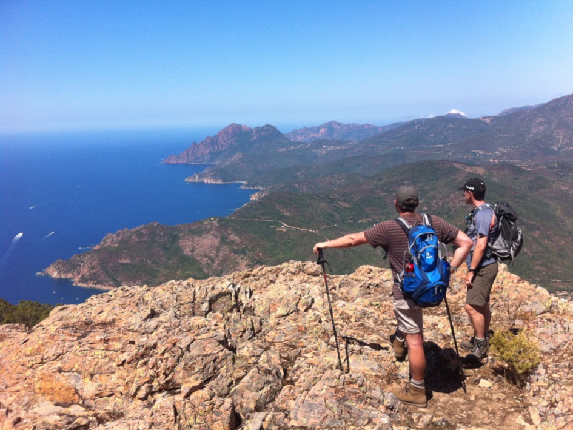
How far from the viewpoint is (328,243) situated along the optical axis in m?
6.89

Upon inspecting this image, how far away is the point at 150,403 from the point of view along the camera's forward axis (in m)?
7.34

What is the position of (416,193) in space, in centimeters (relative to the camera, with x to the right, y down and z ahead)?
(258, -42, 587)

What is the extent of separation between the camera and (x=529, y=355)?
674 centimetres

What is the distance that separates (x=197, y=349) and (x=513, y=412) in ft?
25.2

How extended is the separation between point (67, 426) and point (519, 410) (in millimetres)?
9865

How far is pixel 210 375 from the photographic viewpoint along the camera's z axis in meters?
7.89

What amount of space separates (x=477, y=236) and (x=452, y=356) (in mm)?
3277

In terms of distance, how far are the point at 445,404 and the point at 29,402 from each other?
1023 cm

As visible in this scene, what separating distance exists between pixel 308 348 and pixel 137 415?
4675mm

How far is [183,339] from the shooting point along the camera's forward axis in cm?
884

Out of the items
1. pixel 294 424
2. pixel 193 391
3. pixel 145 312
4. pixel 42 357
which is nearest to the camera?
pixel 294 424

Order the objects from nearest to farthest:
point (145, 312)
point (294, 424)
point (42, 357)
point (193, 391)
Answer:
point (294, 424) < point (193, 391) < point (42, 357) < point (145, 312)

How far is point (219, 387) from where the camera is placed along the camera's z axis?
7515 mm

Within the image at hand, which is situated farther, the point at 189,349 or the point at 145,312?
the point at 145,312

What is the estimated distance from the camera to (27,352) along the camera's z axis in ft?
31.4

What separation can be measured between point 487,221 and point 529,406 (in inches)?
159

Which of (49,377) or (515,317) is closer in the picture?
(49,377)

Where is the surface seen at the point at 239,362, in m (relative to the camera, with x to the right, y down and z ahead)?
(-1.31, 4.18, 8.34)

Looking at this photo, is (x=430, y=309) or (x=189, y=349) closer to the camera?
(x=189, y=349)

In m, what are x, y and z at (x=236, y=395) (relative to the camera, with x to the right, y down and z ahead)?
(-1.21, 4.41, 7.24)

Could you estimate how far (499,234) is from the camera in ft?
24.9

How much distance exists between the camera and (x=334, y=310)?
1195cm
